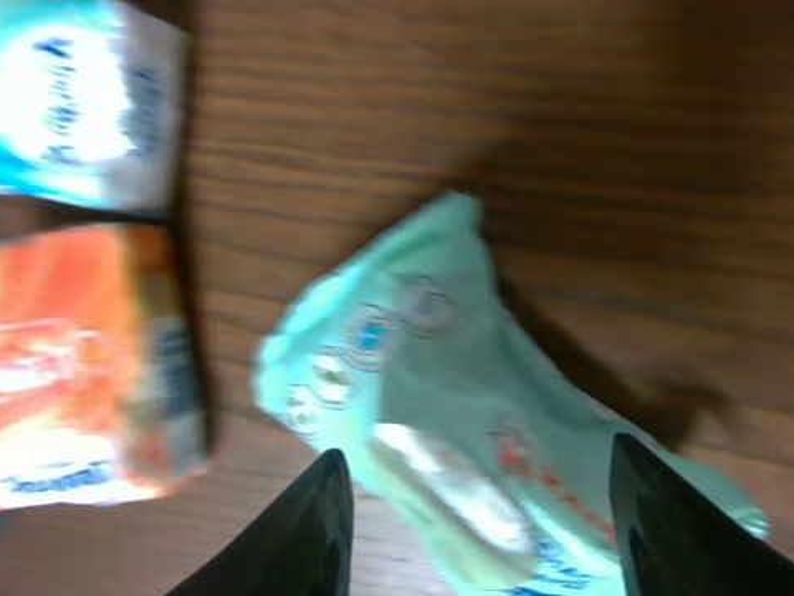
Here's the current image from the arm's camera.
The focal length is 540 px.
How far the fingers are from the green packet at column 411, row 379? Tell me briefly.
approx 1.1 in
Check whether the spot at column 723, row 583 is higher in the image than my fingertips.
no
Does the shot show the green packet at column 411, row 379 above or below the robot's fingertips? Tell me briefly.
In the shot, the green packet at column 411, row 379 is above the robot's fingertips.
